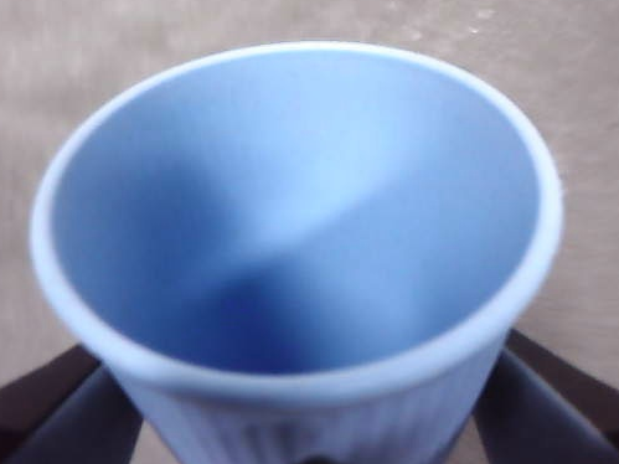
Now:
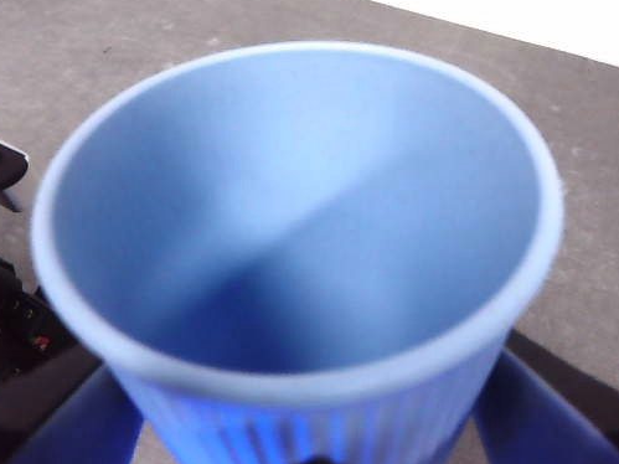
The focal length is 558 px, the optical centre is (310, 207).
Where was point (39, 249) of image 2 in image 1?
on the gripper
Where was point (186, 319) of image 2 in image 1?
moved
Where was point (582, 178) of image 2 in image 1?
out of view
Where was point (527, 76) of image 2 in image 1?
out of view
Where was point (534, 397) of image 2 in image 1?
on the gripper
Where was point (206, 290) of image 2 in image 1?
moved
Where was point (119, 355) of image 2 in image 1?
on the gripper
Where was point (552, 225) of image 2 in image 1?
on the gripper
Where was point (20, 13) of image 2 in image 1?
out of view
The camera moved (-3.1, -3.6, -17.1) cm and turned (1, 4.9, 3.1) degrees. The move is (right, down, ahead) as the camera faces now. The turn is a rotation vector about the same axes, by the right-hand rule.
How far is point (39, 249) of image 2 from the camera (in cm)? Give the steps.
In image 1: it moves with the camera, so can't triangulate
Depth by eye ~ 7.2 cm
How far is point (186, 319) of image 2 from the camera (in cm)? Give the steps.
In image 1: it moved, so can't triangulate
Depth by eye ~ 12.3 cm
